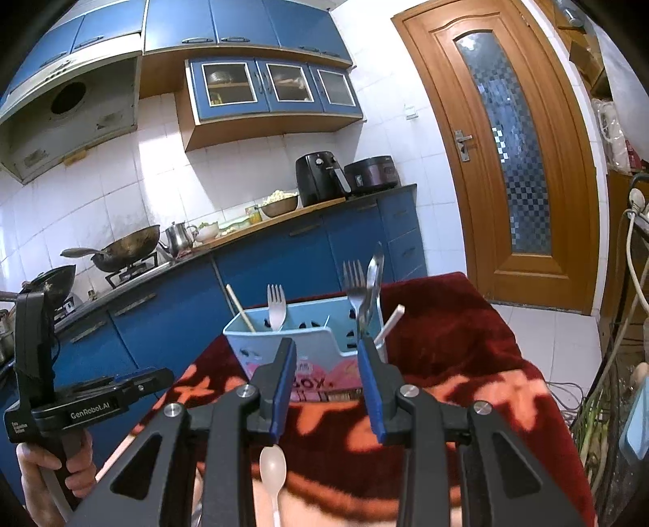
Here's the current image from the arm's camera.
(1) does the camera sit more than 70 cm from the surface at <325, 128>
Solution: Yes
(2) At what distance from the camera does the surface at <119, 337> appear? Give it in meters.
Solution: Its depth is about 0.531 m.
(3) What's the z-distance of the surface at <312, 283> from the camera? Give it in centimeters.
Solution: Close to 97.6 cm.
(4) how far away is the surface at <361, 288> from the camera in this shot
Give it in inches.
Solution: The depth is 11.2 in.
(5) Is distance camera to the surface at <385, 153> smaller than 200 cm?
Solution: Yes
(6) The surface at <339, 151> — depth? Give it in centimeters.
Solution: Its depth is about 166.8 cm.
